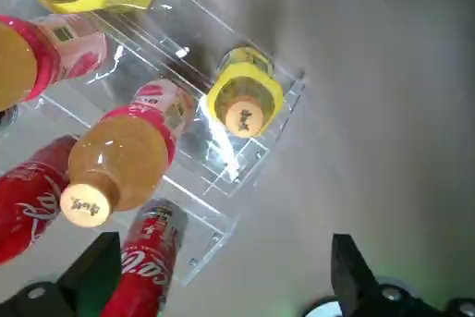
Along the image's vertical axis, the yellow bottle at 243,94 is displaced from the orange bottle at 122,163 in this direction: up.
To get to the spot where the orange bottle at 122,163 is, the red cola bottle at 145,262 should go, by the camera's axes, 0.1 inches left, 3.2 inches up and 1.6 inches back.
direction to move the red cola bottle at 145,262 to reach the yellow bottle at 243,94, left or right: right
